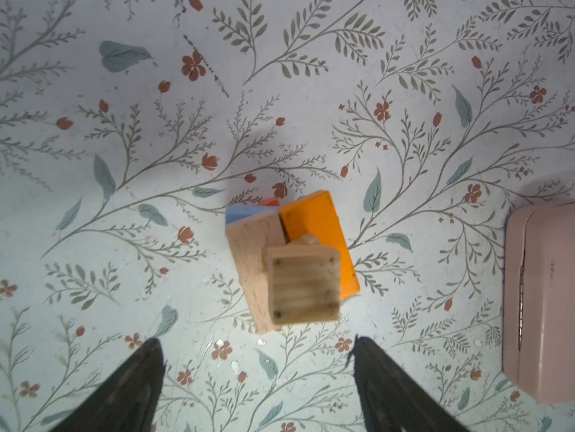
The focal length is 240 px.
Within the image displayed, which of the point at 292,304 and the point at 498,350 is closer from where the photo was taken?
the point at 292,304

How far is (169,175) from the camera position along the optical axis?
0.17 meters

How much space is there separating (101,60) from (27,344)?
0.20m

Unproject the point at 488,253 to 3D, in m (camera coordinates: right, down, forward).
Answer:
(0.178, 0.031, 0.239)

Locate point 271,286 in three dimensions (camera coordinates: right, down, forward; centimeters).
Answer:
(-0.7, 2.7, 9.9)

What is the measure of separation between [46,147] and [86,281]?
90 mm

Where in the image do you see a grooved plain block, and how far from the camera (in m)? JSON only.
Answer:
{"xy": [304, 288], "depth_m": 0.102}

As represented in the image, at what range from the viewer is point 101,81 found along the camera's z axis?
147mm

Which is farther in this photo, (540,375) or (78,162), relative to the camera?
(540,375)

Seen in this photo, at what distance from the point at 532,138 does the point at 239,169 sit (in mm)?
250

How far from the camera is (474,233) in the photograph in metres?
0.23

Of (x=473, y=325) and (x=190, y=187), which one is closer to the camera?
(x=190, y=187)

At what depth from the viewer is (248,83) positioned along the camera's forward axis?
16.9 centimetres

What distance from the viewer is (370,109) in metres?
0.19

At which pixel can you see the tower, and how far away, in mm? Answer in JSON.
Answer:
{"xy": [314, 239], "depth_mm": 118}

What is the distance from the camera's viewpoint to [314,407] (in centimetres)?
22.3

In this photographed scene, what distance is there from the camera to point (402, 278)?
0.22 meters

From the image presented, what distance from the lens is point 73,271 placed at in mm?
159

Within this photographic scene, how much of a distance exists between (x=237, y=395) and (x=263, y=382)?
2.4 cm
